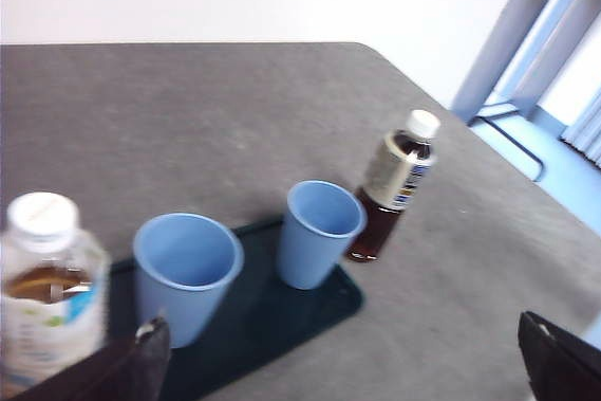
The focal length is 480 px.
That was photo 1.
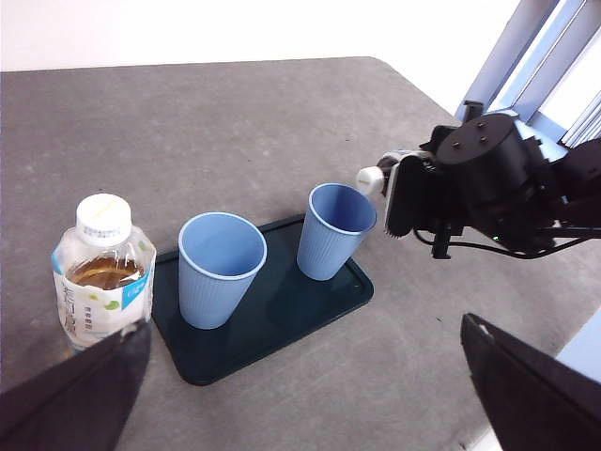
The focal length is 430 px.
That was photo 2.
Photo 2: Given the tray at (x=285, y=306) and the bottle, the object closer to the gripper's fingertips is the bottle.
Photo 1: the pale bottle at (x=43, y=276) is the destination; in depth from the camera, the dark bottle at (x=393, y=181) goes closer
